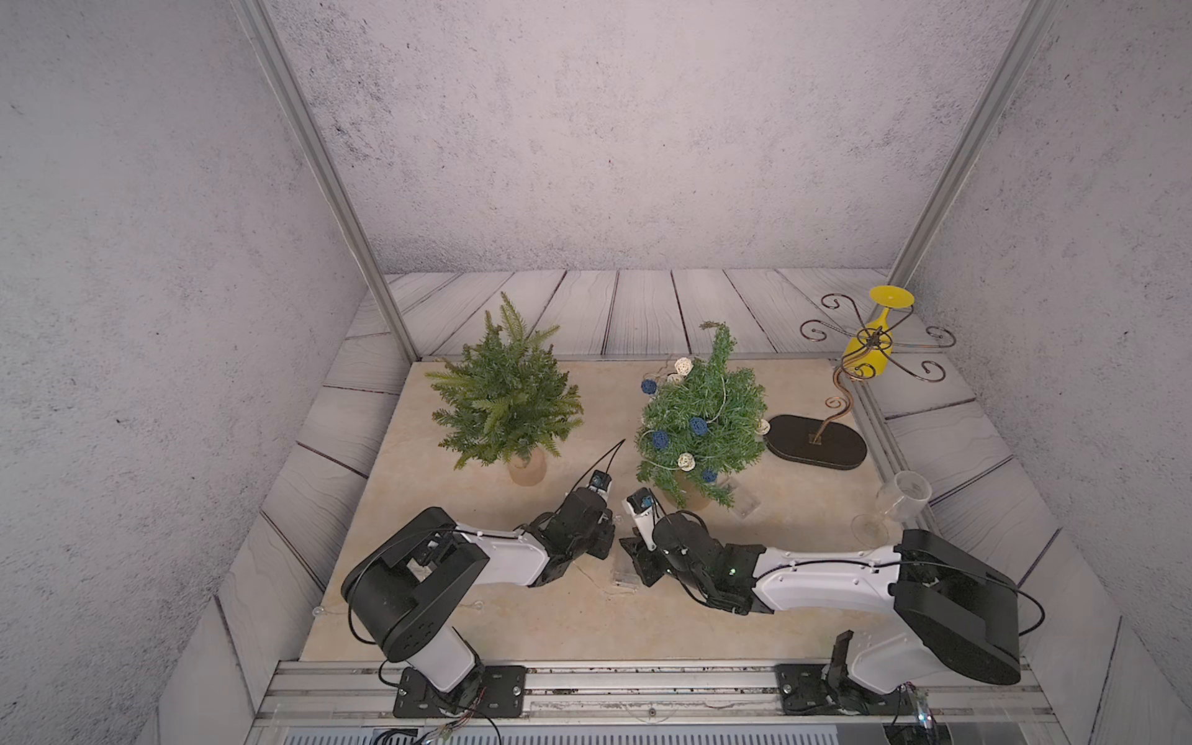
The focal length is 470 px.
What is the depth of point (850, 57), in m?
0.775
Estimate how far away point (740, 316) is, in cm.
118.5
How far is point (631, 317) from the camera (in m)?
1.186
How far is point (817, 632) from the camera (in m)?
0.803
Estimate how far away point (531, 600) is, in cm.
84.9
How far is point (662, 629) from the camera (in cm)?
81.3
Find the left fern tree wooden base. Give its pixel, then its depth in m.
(527, 465), 0.974 m
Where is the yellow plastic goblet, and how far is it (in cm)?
(868, 352), 84.0 cm
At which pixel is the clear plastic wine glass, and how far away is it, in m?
(910, 490), 0.781 m
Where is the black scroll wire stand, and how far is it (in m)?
(874, 346), 0.823 m
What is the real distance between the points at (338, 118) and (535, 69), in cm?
36.8
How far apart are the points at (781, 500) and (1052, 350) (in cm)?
50.2
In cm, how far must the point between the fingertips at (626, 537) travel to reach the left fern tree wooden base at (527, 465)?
26.6
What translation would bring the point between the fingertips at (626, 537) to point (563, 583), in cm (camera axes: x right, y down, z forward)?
-11.5, 9.4, 3.2
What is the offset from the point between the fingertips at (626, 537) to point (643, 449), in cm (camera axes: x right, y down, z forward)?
3.1, -15.8, -0.4
